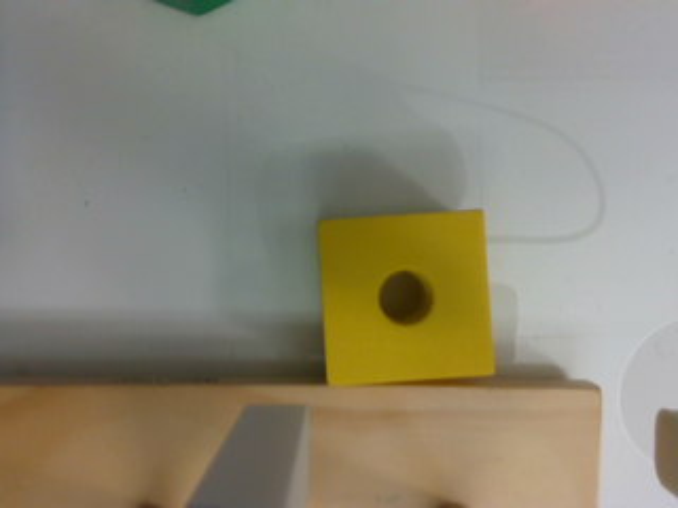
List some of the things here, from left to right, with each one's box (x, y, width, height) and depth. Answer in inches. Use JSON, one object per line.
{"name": "wooden board", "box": [0, 385, 602, 123], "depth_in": 7.9}
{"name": "yellow square block", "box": [318, 212, 176, 173], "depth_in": 8.5}

